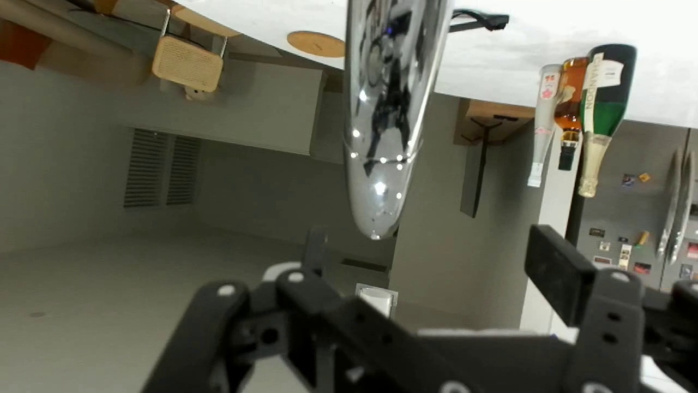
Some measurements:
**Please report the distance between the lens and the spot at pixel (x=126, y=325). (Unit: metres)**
approx. 3.49 meters

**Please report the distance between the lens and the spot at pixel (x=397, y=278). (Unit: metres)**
approx. 5.50 meters

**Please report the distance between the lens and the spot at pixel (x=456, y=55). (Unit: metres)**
approx. 1.11 meters

